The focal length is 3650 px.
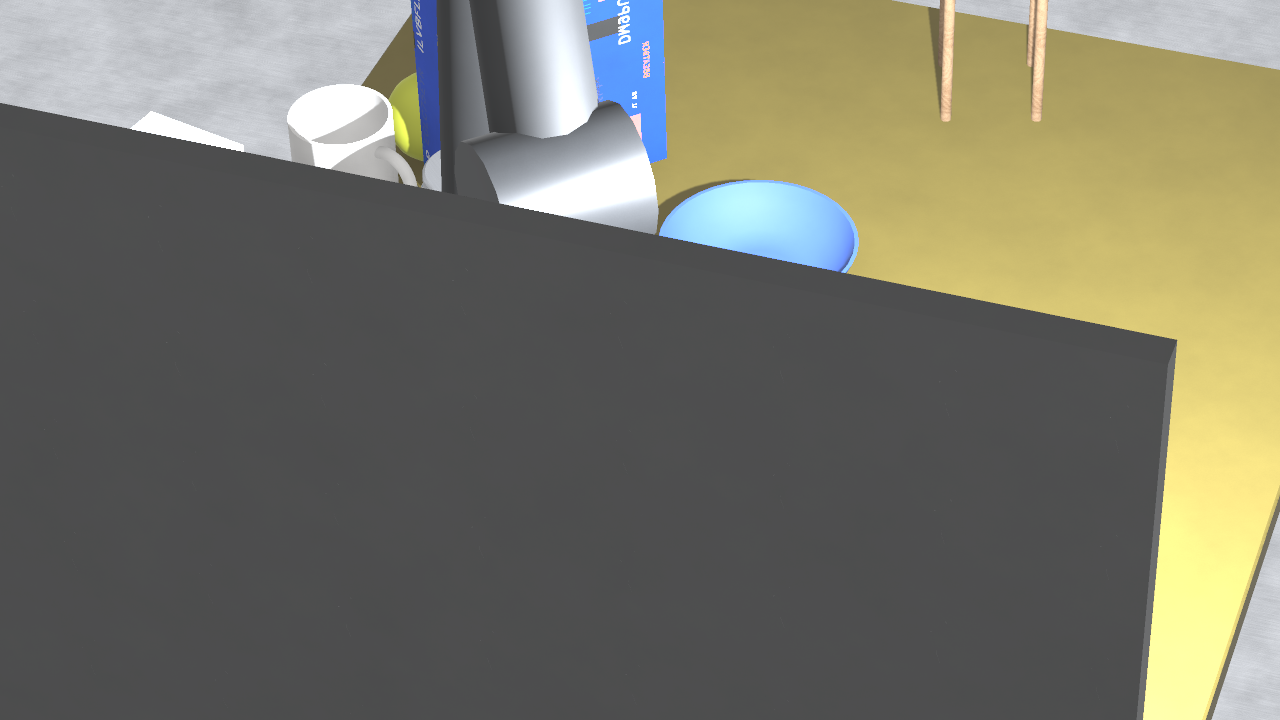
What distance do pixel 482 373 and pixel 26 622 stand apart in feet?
1.404

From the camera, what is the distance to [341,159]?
2.754 metres

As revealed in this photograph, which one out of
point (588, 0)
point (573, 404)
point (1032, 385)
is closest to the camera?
point (1032, 385)

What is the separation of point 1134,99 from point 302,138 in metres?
0.667

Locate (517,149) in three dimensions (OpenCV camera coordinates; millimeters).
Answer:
(-71, -121, 2101)

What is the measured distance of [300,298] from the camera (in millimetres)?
1984

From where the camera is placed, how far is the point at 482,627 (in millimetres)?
2102

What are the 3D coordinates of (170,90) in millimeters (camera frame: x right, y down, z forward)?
(-537, -308, 4170)

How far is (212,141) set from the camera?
2.599 metres

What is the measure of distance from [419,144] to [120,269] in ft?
2.719

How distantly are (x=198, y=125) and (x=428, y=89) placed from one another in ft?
4.605

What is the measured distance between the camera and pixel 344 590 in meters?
2.123

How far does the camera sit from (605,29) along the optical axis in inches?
108.51

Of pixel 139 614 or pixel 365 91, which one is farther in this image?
pixel 365 91

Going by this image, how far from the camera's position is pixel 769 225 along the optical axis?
9.102 ft

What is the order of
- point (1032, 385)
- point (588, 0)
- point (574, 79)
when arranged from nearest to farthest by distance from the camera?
point (1032, 385)
point (574, 79)
point (588, 0)

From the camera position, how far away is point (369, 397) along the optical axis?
2014 millimetres

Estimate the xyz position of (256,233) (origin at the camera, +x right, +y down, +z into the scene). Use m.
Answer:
(-0.207, -0.068, 1.964)

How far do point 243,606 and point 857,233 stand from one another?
2.386 feet

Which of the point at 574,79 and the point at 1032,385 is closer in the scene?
the point at 1032,385

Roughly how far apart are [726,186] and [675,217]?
5.2 centimetres

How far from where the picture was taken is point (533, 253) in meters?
1.904
